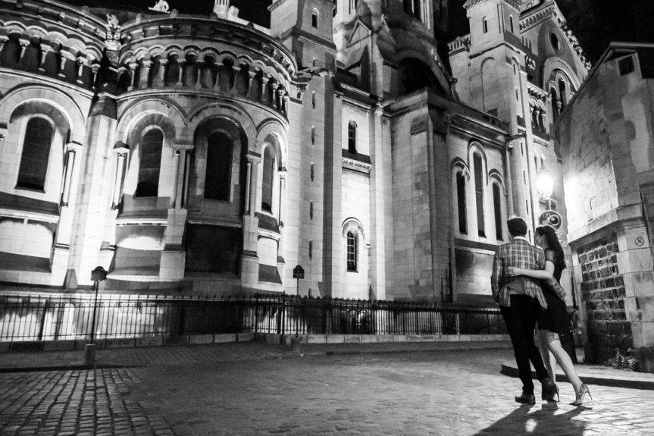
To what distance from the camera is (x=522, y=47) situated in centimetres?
3655

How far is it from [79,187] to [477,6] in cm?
2928

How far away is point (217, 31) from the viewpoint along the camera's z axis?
67.7 feet

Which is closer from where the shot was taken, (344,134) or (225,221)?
(225,221)

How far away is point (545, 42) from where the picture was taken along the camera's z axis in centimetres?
4205

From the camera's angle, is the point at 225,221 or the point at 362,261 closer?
the point at 225,221

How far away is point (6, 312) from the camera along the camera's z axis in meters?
15.7

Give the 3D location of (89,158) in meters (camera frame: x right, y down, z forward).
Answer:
(-9.30, -2.36, 19.74)

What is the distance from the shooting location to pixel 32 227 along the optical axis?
18.0 meters

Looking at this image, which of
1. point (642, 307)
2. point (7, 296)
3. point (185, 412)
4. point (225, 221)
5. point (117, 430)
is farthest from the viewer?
point (225, 221)

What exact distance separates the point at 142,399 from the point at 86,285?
45.2 ft

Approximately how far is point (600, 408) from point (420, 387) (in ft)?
7.54

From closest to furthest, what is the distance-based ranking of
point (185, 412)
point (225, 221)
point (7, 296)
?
point (185, 412)
point (7, 296)
point (225, 221)

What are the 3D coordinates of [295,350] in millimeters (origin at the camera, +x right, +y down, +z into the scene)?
(-820, 3221, 13375)

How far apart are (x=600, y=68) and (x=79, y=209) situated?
17.5 m

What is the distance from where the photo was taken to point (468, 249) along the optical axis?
29.6 m

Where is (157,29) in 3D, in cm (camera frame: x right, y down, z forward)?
(-700, -777, 2050)

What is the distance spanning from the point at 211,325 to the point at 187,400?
11.8 metres

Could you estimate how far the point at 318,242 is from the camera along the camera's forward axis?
2524cm

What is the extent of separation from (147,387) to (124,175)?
1381cm

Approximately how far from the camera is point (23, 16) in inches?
722

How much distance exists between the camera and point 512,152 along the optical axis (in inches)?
1337

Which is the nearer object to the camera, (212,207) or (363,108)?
(212,207)
